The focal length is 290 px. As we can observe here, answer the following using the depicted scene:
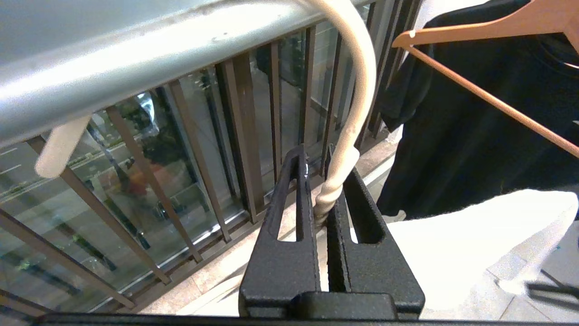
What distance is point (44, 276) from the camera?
0.697 metres

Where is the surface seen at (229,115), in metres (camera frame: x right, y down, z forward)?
(-0.164, -0.137, 0.783)

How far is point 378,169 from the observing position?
55.21 inches

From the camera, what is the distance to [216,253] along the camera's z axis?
1.125 metres

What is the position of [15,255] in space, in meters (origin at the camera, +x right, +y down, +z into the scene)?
(-0.584, 0.187, 0.618)

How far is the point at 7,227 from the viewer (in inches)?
22.47

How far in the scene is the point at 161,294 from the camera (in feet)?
3.439

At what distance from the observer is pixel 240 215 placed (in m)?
1.114

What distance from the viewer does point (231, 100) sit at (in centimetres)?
75.3

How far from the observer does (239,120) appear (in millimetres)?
795
